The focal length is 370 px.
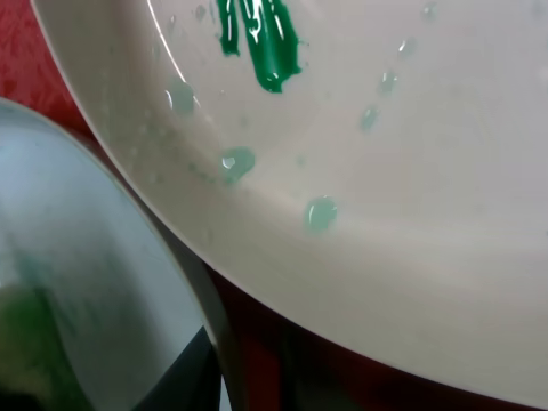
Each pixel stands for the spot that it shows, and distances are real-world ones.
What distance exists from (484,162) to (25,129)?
0.13 m

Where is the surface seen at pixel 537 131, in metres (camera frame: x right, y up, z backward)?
(0.048, 0.013, -0.070)

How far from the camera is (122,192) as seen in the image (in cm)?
10.4

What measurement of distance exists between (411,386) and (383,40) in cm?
7.7

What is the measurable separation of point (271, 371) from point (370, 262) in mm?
43

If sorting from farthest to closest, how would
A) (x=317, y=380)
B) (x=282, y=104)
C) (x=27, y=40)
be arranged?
(x=27, y=40) > (x=282, y=104) > (x=317, y=380)

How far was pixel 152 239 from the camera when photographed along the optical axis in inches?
4.11

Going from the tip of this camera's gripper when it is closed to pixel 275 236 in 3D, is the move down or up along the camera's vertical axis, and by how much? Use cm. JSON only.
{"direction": "up", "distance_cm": 2.7}

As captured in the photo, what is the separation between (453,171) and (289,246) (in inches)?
1.47

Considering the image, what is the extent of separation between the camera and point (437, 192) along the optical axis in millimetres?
77

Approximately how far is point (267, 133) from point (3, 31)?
10.4cm

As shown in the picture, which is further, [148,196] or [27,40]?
[27,40]

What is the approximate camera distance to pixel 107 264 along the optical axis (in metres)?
0.11

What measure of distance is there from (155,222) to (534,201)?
0.269ft

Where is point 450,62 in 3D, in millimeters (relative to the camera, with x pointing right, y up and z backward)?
(34, 28, -73)

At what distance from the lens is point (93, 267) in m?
0.12

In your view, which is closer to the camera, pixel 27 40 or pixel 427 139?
pixel 427 139

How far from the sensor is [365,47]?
0.257 feet

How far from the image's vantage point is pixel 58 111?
0.11 metres

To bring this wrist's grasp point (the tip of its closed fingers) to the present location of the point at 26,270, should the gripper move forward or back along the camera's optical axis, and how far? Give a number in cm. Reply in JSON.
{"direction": "forward", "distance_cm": 3.7}

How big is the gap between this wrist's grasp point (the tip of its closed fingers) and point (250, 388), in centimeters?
1.8

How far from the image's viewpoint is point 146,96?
0.09 m

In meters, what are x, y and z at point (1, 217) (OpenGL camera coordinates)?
(-0.102, -0.005, -0.132)

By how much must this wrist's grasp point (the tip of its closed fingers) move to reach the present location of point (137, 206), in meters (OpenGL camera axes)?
(-0.030, 0.034, 0.000)

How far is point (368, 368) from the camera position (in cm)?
9.0

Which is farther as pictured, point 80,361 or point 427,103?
point 80,361

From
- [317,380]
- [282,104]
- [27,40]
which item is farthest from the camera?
[27,40]
